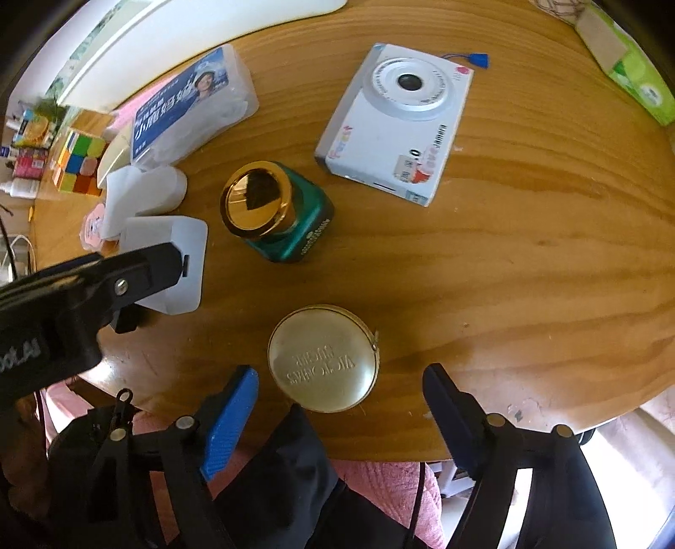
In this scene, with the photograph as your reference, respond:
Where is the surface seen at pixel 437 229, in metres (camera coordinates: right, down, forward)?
(0.047, -0.033, 0.118)

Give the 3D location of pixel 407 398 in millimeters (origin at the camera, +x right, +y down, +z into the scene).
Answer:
(35, 53, 128)

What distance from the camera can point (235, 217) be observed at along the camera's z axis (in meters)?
0.088

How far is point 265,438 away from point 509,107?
259mm

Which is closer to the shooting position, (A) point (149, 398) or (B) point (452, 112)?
(B) point (452, 112)

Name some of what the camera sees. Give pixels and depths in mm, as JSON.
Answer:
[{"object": "round gold tin", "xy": [323, 358], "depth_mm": 112}]

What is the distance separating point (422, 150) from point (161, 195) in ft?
0.491

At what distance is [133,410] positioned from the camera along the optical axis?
168 millimetres

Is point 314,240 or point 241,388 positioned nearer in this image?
point 241,388

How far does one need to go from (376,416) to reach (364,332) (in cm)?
5.4

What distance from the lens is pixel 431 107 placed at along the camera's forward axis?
0.292ft

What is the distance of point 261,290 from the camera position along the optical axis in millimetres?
135

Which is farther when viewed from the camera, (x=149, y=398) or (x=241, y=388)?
(x=149, y=398)

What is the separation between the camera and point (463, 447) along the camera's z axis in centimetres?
6.8

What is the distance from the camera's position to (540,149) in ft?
0.331

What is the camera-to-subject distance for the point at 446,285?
120 mm

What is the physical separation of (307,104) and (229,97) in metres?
0.046

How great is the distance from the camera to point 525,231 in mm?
109
